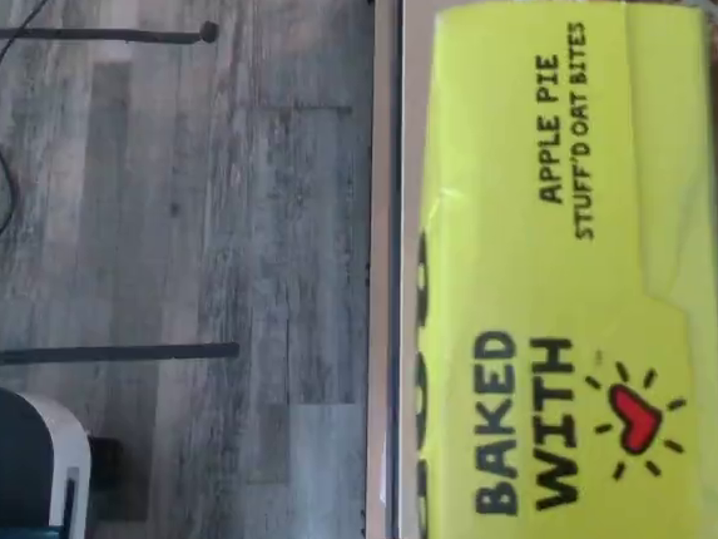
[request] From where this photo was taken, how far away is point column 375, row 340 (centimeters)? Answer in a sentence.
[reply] Point column 375, row 340 sits 94.2 cm from the camera.
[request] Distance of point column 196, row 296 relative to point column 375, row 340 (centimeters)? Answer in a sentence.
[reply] Measured point to point, point column 375, row 340 and point column 196, row 296 are 26.2 cm apart.
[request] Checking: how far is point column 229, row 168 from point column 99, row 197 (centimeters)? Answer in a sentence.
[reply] Point column 229, row 168 and point column 99, row 197 are 18.3 cm apart.
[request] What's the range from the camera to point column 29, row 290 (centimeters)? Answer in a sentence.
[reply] The image puts point column 29, row 290 at a depth of 103.0 cm.
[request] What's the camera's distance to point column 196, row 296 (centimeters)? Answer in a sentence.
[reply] Along the camera's viewing axis, point column 196, row 296 is 103.0 cm out.
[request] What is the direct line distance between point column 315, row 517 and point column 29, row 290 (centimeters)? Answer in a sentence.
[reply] The Euclidean distance from point column 315, row 517 to point column 29, row 290 measures 48.6 cm.
